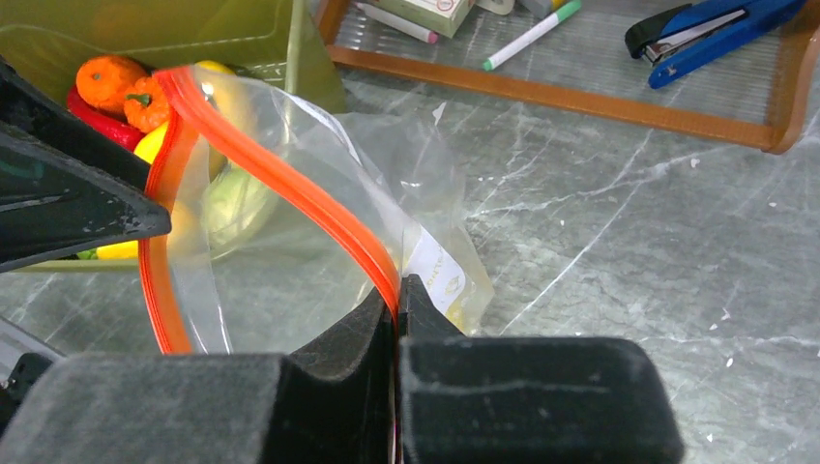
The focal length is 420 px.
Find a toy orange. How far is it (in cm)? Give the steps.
Position in the image: (109, 72)
Edges: (92, 106), (122, 56)
Size in pixels = √((122 - 92)² + (106 - 56)²) = 58 px
Real size ≈ 6.7 cm
Depth = focal length × real size / size in pixels = 420 × 6.7 / 58 = 48.5 cm
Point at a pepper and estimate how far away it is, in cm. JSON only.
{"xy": [115, 126], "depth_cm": 43.9}
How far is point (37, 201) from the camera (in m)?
0.16
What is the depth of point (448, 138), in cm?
45.8
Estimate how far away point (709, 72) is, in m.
0.42
